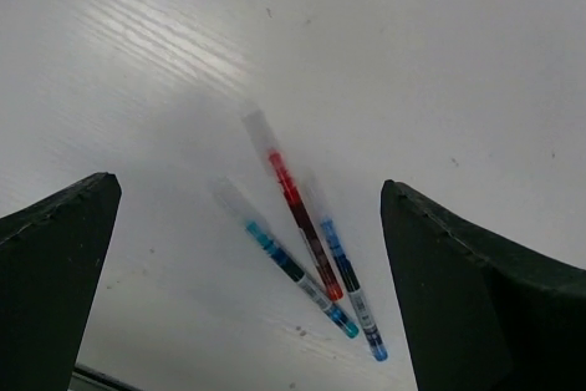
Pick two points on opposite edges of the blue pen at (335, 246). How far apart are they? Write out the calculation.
Real size ≈ 14.1 cm
Opposite edges: (307, 179), (382, 359)
Size in the image = √((382 - 307)² + (359 - 179)²) = 195 px
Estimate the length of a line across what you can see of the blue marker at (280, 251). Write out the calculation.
Real size ≈ 14.5 cm
Opposite edges: (216, 183), (358, 333)
Size in the image = √((358 - 216)² + (333 - 183)²) = 207 px
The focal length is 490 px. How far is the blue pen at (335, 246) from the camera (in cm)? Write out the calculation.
Depth = focal length · real size / size in the image = 490 · 14.1 / 195 = 35.4 cm
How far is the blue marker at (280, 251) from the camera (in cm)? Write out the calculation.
Depth = focal length · real size / size in the image = 490 · 14.5 / 207 = 34.3 cm
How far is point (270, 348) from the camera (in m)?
0.335
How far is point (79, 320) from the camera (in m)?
0.122
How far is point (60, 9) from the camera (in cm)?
29.7
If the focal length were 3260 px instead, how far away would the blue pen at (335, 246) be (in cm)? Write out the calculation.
Depth = focal length · real size / size in the image = 3260 · 14.1 / 195 = 235.7 cm
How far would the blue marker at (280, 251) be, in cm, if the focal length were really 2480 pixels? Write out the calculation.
Depth = focal length · real size / size in the image = 2480 · 14.5 / 207 = 173.7 cm
